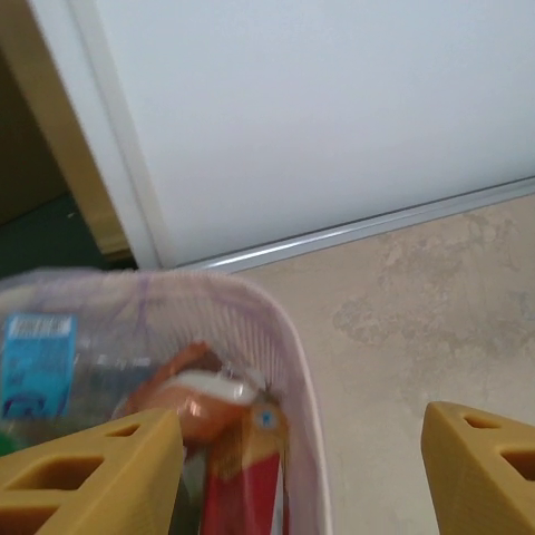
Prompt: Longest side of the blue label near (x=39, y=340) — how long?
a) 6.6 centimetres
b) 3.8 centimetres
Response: a

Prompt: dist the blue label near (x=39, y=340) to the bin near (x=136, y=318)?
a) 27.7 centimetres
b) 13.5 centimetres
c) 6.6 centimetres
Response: c

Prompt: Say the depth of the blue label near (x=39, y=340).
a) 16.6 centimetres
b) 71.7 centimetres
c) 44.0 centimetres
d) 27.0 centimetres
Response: d

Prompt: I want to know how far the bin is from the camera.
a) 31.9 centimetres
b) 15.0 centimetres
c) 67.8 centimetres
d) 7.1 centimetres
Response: a

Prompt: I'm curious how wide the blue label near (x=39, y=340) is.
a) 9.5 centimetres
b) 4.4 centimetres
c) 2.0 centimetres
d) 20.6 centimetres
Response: b

